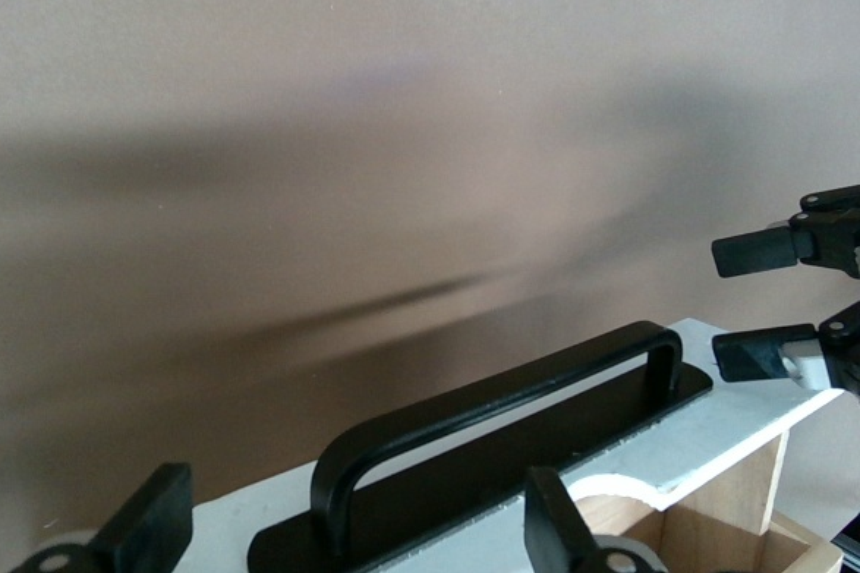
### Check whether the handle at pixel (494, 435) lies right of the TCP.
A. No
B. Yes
B

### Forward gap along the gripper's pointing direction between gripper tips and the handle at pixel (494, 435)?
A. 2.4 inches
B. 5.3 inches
A

